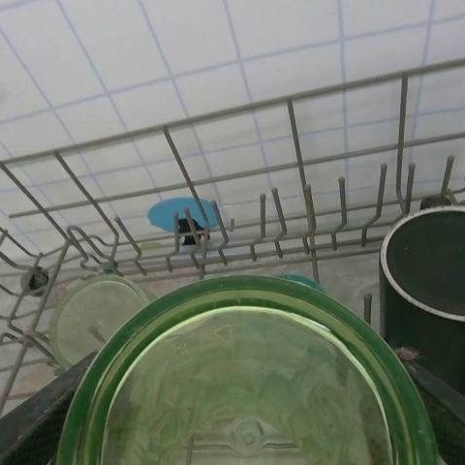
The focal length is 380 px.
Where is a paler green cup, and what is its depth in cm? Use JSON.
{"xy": [254, 368], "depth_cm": 8.8}
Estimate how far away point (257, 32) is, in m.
0.29
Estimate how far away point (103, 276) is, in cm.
22.3
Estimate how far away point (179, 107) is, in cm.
34.3
